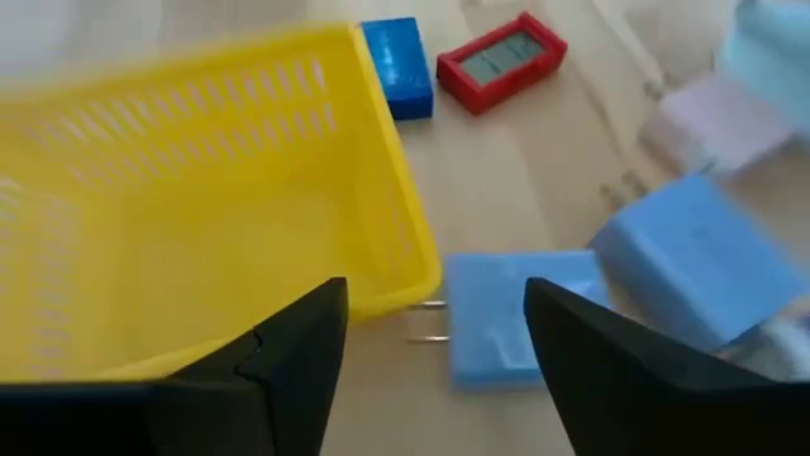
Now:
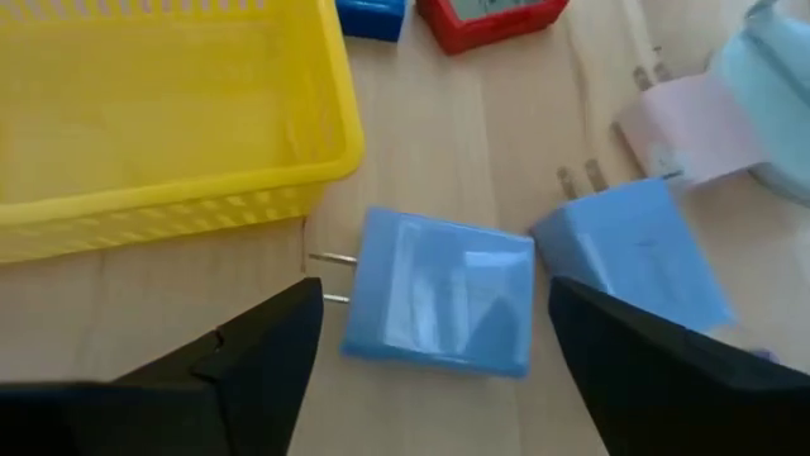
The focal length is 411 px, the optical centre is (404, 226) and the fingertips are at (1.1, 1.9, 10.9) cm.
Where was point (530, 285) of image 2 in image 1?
[605, 290]
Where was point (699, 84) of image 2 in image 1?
[709, 83]
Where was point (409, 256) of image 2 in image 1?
[490, 290]
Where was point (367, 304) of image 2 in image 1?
[468, 338]
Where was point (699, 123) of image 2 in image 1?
[719, 116]
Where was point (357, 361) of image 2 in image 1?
[466, 390]
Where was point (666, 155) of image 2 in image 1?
[696, 150]
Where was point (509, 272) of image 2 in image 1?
[582, 284]
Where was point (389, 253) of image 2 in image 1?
[474, 292]
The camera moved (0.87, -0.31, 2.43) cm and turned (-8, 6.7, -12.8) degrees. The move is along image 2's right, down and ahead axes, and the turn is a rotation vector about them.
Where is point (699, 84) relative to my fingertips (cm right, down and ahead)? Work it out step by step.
Match in image 1: (709, 83)
Lens distortion: small, but the parallax is too slight for a reliable depth
Depth ≈ 16.9 cm
Right of the camera ≈ 12.3 cm
Down from the camera ≈ -5.9 cm
Offset = (right, down, depth) - fingertips = (12.3, -5.9, 16.9) - (1.1, 1.9, 10.9) = (11.2, -7.8, 6.0) cm
Is that point where the fingertips would close? no
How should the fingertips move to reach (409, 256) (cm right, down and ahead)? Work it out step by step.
Match in image 1: (490, 290)
Lens distortion: small
Corrected for the turn = (490, 290) rotated by (8, -6.7, 12.8) degrees = (431, 244)
Disparity in x = 431 - 409 = 22 px
Pixels from centre = 431 - 404 = 27 px
Depth = (focal length * move right - pixels from centre * move ahead) / disparity = (411 * 0.87 - 27 * 2.43) / 22 = (357.57 - 65.61) / 22 = 291.96 / 22 = 13.3 cm
Right of the camera = (x - centre x) * depth / focal length = (409 - 404) * 13.3 / 411 = 0.2 cm
Down from the camera = (y - centre y) * depth / focal length = (256 - 226) * 13.3 / 411 = 1.0 cm
Offset = (right, down, depth) - fingertips = (0.2, 1.0, 13.3) - (1.1, 1.9, 10.9) = (-0.9, -0.9, 2.4) cm
Is that point where the fingertips would close? no
